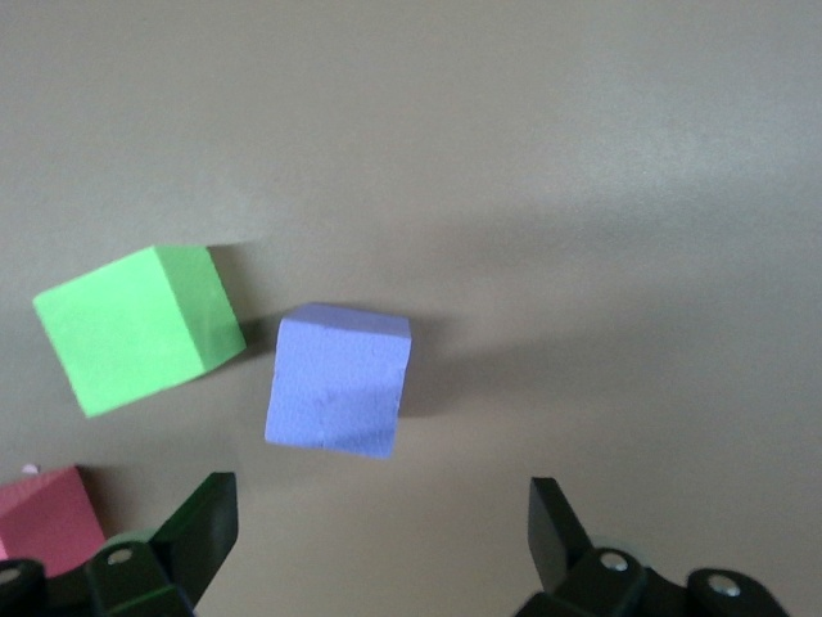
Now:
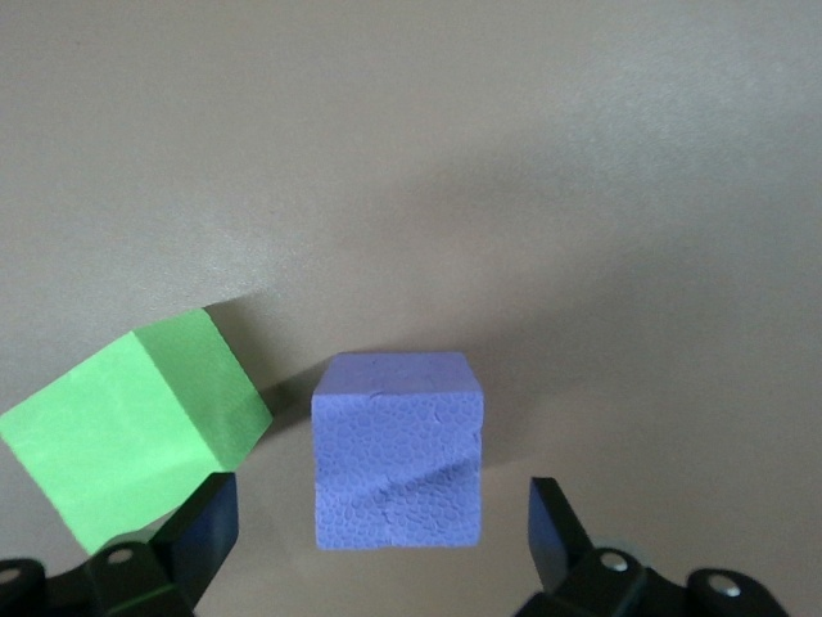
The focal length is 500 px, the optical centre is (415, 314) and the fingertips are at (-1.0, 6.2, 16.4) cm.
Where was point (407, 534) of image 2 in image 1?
[336, 440]
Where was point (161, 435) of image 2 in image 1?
[160, 331]
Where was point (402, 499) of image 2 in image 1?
[337, 412]
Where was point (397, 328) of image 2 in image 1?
[360, 292]
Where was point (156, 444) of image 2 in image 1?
[154, 337]
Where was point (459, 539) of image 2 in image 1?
[375, 451]
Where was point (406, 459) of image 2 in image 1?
[344, 381]
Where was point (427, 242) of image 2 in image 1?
[395, 226]
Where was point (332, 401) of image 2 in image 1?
[295, 326]
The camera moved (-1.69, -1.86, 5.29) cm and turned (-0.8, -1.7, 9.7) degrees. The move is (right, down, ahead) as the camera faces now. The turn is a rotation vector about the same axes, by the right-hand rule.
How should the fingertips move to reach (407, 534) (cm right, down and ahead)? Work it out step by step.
Match in image 1: (336, 440)
Lens distortion: small
Corrected for the turn = (336, 440) rotated by (0.8, 1.7, -9.7) degrees = (373, 442)
Parallax in y = 442 - 534 = -92 px
Pixels from centre = 442 - 314 = 128 px
Depth = (focal length × move down - pixels from centre × move ahead) / parallax = (500 × (-1.86) - 128 × 5.29) / (-92) = (-930 - 677.12) / (-92) = -1607.12 / (-92) = 17.5 cm
Right of the camera = (x - centre x) × depth / focal length = (407 - 415) × 17.5 / 500 = -0.3 cm
Down from the camera = (y - centre y) × depth / focal length = (534 - 314) × 17.5 / 500 = 7.7 cm
From the fingertips = (right, down, depth) - fingertips = (-0.3, 7.7, 17.5) - (-1.0, 6.2, 16.4) = (0.7, 1.5, 1.1) cm
Would the fingertips close on that exact spot? maybe
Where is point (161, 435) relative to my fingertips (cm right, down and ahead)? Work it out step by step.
Match in image 1: (160, 331)
Lens distortion: small
Corrected for the turn = (160, 331) rotated by (0.8, 1.7, -9.7) degrees = (184, 365)
Parallax in y = 365 - 435 = -70 px
Pixels from centre = 365 - 314 = 51 px
Depth = (focal length × move down - pixels from centre × move ahead) / parallax = (500 × (-1.86) - 51 × 5.29) / (-70) = (-930 - 269.79) / (-70) = -1199.79 / (-70) = 17.1 cm
Right of the camera = (x - centre x) × depth / focal length = (161 - 415) × 17.1 / 500 = -8.7 cm
Down from the camera = (y - centre y) × depth / focal length = (435 - 314) × 17.1 / 500 = 4.1 cm
From the fingertips = (right, down, depth) - fingertips = (-8.7, 4.1, 17.1) - (-1.0, 6.2, 16.4) = (-7.7, -2.1, 0.7) cm
Would the fingertips close on that exact spot? no
